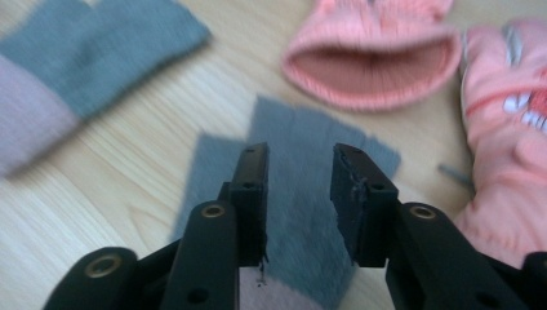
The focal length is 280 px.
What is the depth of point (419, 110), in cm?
19.1
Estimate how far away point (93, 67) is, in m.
0.18
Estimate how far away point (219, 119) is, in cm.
17.9
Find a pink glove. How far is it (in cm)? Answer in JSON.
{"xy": [373, 57], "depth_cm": 16.9}
